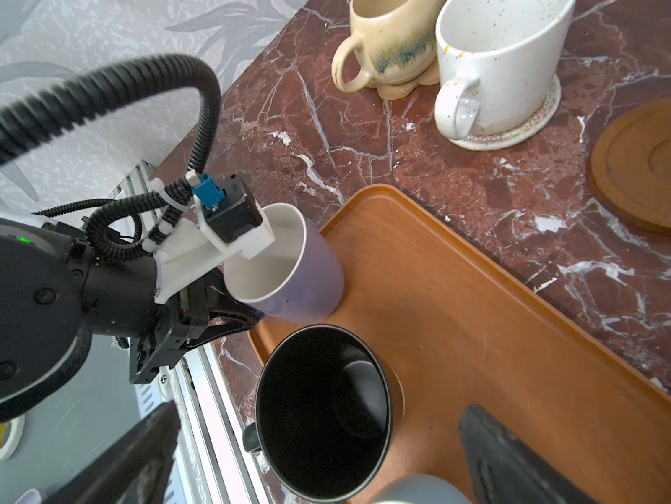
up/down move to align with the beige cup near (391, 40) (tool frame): 0.139 m up.
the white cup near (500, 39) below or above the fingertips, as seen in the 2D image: Above.
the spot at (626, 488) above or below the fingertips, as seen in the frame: Below.
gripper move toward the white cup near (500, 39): 0.179 m right, 0.136 m up and 0.261 m forward.
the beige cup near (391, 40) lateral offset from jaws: 0.082 m right.
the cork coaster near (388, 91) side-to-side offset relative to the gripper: 0.098 m right.
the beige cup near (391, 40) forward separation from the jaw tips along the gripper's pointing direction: 0.287 m.
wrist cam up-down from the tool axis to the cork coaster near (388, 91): 0.097 m up.
